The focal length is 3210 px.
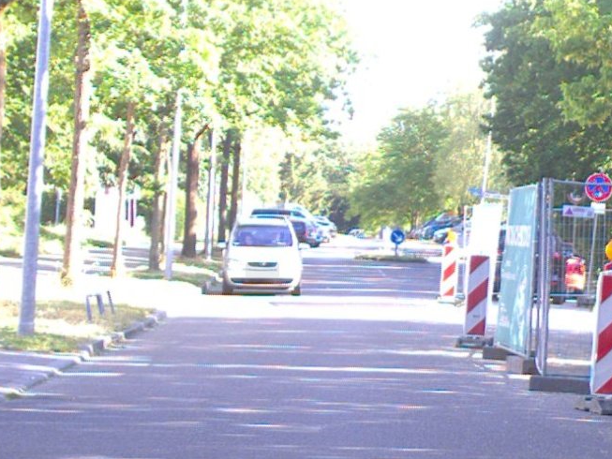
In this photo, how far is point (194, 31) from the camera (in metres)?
65.0

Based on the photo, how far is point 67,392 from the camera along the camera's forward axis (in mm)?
27317

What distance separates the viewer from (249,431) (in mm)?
22775

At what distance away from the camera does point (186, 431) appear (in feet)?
74.2
